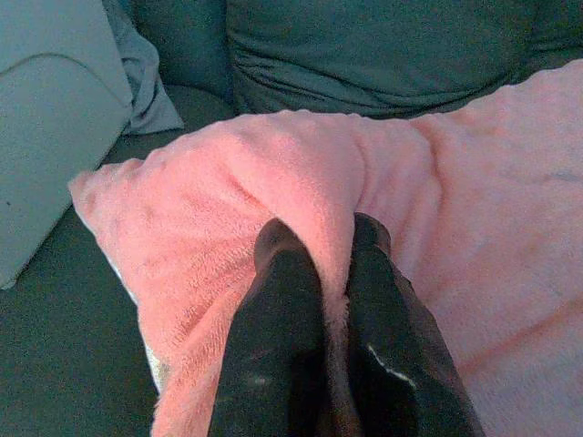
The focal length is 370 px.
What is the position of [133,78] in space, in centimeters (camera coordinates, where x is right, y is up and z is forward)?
(-22.9, 19.8, 51.8)

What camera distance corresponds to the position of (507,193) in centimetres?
12.9

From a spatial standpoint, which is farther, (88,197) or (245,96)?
(245,96)

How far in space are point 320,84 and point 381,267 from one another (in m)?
0.544

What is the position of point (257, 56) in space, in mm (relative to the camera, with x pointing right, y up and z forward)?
(-60, 256, 583)

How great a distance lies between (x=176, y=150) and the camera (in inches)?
5.68

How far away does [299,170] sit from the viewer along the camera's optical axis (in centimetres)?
9.4

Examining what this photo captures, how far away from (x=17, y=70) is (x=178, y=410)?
356mm

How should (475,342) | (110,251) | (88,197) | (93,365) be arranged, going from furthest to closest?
(93,365)
(88,197)
(110,251)
(475,342)

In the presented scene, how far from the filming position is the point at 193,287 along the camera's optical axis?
10.7 centimetres

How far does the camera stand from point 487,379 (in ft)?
0.252

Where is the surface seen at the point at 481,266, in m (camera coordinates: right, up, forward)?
(0.054, -0.014, 0.106)

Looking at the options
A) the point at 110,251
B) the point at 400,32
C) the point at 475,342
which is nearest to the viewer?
the point at 475,342

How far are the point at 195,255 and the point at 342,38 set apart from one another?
1.692 feet

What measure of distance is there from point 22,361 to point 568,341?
12.57 inches

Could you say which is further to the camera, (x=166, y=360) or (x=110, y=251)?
(x=110, y=251)

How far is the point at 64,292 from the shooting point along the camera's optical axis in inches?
11.94

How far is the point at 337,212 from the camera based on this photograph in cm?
8.0

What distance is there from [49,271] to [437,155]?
32.5cm

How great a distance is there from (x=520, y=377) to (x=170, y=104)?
21.56 inches

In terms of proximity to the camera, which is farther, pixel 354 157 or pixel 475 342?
pixel 354 157

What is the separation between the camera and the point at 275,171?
99 mm

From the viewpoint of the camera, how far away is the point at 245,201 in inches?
4.31
